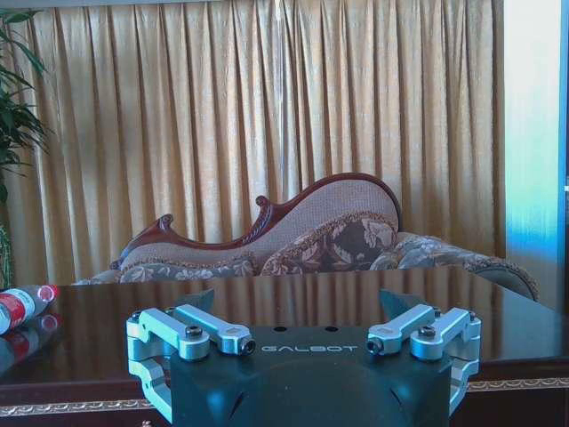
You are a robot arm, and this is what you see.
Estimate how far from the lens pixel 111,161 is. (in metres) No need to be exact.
It's about 2.51 m away.
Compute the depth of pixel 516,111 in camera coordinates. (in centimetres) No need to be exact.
The depth is 203 cm.
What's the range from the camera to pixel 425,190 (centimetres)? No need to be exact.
Roughly 259 cm.
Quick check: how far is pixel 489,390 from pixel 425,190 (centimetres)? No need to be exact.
Looks like 235 cm.
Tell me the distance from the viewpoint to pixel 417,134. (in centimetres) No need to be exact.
255 cm from the camera.
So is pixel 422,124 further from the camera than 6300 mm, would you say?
No
